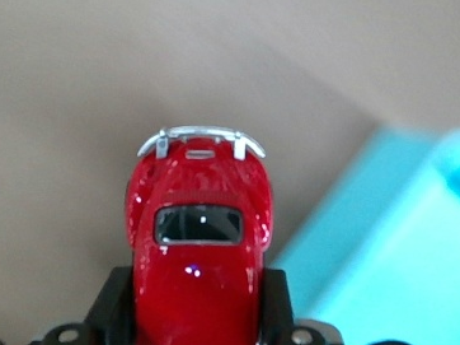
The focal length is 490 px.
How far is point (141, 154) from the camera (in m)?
0.167
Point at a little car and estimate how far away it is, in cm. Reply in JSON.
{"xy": [200, 192], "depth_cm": 14.5}
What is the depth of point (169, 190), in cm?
14.6
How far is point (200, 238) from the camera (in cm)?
13.7
